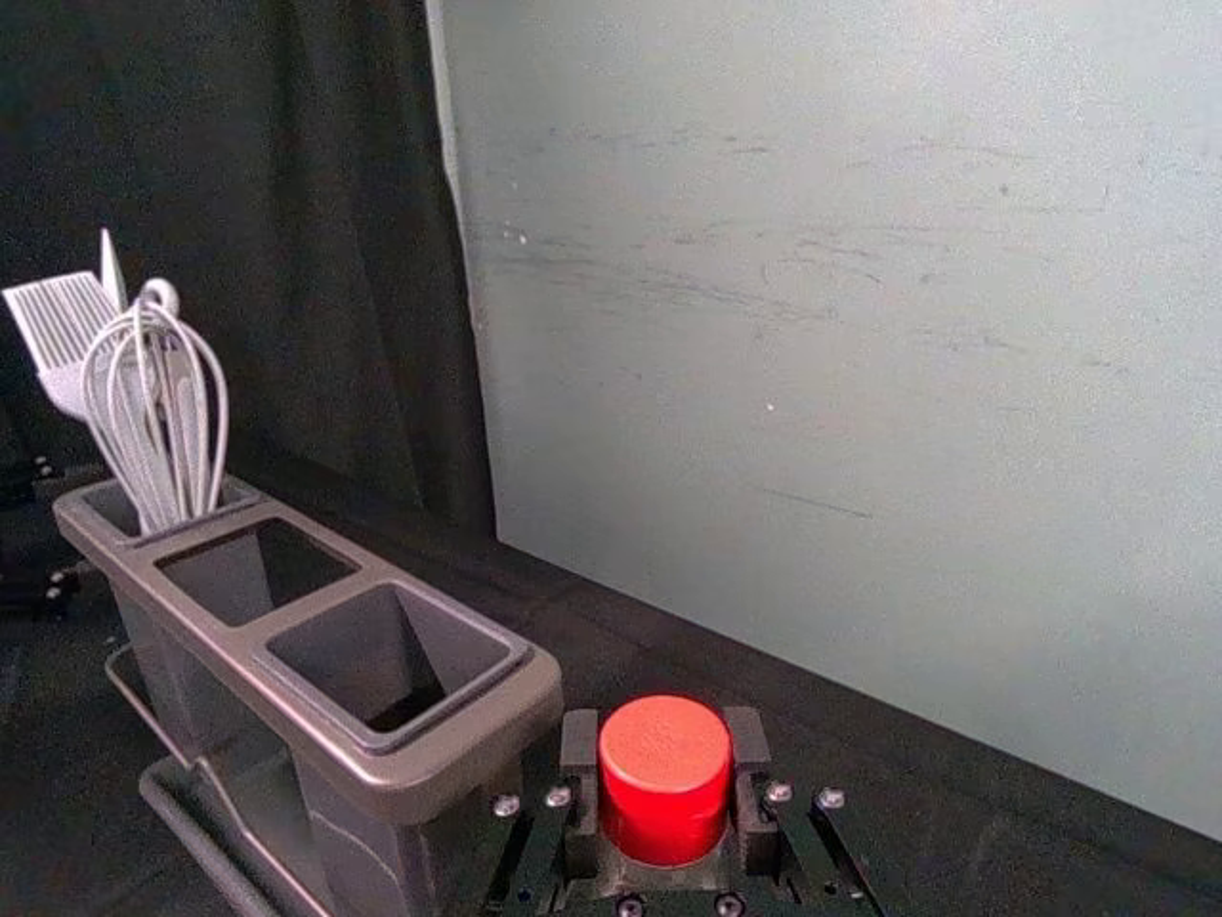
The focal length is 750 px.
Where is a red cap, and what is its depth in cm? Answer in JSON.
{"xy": [663, 746], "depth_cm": 14.5}
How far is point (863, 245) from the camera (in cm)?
63.4
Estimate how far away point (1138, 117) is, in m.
0.50
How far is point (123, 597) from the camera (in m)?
0.31
